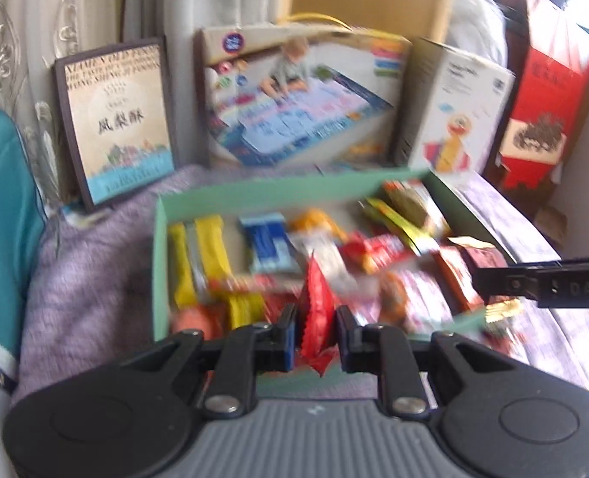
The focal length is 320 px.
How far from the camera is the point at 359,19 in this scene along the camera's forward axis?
0.417 m

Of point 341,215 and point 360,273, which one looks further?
point 341,215

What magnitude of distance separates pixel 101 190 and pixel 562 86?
127.6 cm

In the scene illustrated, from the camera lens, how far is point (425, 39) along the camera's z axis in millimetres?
406

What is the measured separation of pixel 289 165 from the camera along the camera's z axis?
52.2cm

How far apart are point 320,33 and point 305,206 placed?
0.820ft

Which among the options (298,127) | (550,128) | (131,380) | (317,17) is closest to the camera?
(131,380)

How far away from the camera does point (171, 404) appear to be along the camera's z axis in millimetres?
57

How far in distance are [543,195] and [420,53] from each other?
1.016 meters

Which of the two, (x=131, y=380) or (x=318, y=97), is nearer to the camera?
(x=131, y=380)

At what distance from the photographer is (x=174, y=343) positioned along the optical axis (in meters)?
0.089

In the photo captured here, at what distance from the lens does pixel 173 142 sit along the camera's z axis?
455mm

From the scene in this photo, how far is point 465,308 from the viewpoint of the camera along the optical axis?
12.00 inches

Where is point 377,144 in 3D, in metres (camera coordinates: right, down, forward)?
(0.146, -0.168, 0.532)

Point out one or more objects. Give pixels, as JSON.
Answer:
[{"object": "red packet", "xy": [317, 316]}]

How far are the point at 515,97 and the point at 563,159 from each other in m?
0.525

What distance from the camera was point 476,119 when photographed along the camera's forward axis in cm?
43.2

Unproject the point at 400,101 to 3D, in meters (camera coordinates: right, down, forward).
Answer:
(0.178, -0.235, 0.485)
